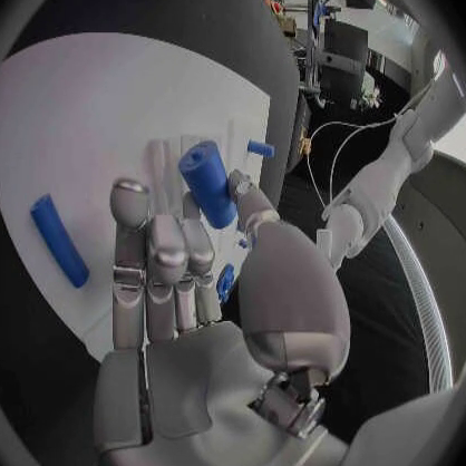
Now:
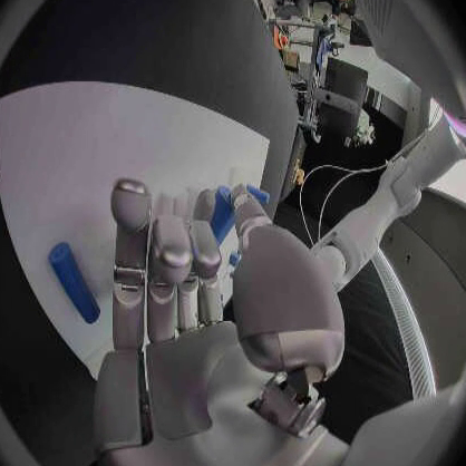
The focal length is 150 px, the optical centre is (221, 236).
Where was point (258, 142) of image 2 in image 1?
[258, 98]
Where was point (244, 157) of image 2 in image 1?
[245, 111]
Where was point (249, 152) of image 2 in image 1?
[250, 106]
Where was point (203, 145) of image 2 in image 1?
[200, 92]
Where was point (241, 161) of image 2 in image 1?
[242, 114]
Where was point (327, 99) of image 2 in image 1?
[328, 61]
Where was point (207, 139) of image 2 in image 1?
[204, 87]
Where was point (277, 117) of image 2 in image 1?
[276, 75]
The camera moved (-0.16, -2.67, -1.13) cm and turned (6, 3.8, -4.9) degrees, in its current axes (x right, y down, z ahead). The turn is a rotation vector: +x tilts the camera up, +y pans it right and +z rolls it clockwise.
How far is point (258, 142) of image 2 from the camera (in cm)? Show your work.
Same point in image 1: (258, 98)
Lens distortion: too large to triangulate
Estimated depth: about 24.1 cm
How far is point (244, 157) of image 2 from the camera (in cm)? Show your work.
Same point in image 1: (245, 111)
Lens distortion: too large to triangulate
Estimated depth: about 21.7 cm
